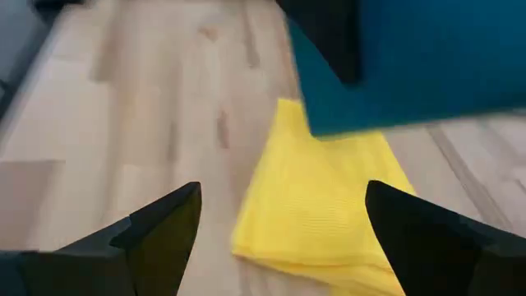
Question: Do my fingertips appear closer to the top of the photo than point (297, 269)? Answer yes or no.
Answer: Yes.

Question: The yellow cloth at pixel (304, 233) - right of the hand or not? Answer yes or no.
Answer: Yes.

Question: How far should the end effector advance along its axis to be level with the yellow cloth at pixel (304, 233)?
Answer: 64 mm.

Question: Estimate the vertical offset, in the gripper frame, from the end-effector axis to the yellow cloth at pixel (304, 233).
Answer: 70 mm down.

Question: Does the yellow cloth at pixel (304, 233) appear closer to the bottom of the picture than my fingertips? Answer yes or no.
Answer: Yes.

